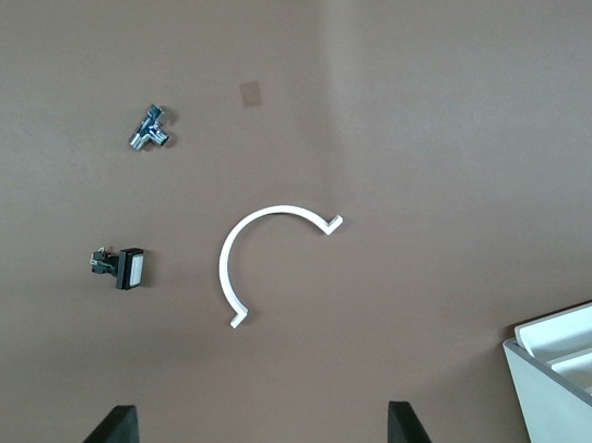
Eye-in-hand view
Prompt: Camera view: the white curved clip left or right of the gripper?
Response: Right

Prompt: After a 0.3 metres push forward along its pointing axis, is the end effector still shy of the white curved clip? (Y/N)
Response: Y

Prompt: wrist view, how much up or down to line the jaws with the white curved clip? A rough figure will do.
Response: Up: 0.06 metres

